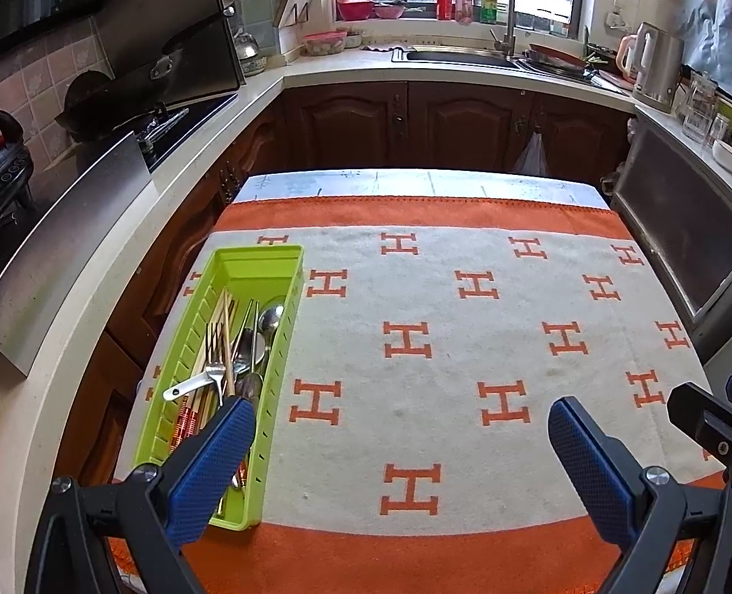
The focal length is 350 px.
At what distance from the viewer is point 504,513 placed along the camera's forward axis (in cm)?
22.6

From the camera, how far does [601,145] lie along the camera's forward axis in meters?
0.854

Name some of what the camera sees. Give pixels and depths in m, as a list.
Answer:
- lime-green utensil tray [233,371]: 0.315 m
- orange-bordered cloth [457,359]: 0.329 m

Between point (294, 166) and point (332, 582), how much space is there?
1067 mm

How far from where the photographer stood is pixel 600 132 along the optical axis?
32.39 inches

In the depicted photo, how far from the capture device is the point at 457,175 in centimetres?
56.6

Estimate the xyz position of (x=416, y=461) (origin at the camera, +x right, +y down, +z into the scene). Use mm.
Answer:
(40, 138, 266)

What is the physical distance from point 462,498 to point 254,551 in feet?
0.583

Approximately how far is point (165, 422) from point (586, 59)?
4.783 ft

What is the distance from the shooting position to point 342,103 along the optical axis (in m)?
0.880

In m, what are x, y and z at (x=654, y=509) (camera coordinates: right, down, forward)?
(0.061, 0.047, 0.045)

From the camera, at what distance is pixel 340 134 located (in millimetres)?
953

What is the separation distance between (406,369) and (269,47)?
109.7cm

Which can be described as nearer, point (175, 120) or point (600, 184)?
point (175, 120)

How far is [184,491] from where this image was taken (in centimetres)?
6.8

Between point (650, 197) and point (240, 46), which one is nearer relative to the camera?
point (650, 197)

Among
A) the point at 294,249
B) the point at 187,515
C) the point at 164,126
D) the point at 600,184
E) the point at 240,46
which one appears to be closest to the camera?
the point at 187,515

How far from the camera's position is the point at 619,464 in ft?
0.206
